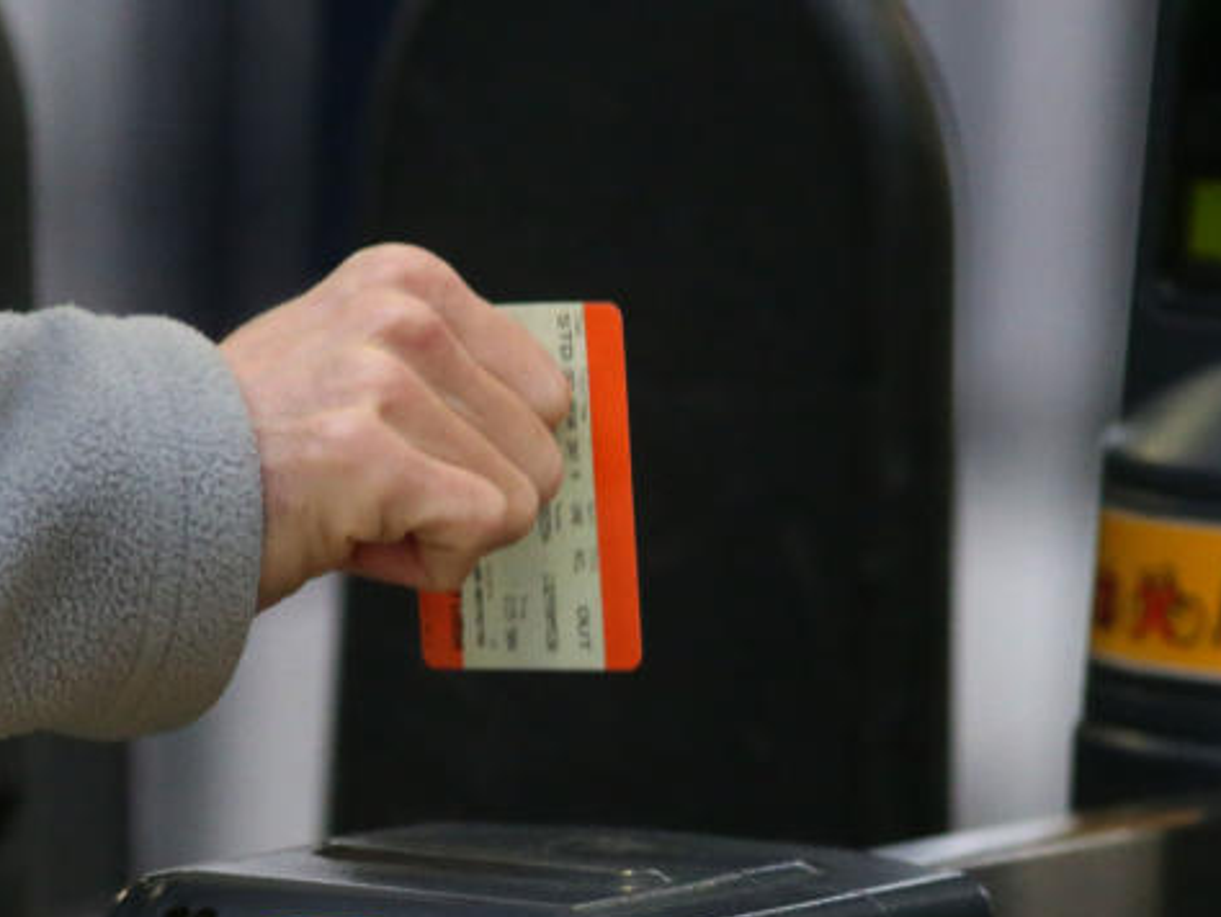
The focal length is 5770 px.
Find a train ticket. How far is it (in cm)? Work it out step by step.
Position in the image: (570, 534)
Opposite edges: (526, 668), (611, 305)
Apparent span = sqrt((611 - 526)**2 + (668 - 305)**2) = 373 px
True span ~ 8.9 cm
Distance = focal length * true span / apparent span = 5770 * 8.9 / 373 = 137.7 cm
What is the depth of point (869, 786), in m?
1.74
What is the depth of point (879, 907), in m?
1.37
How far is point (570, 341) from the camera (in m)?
1.38
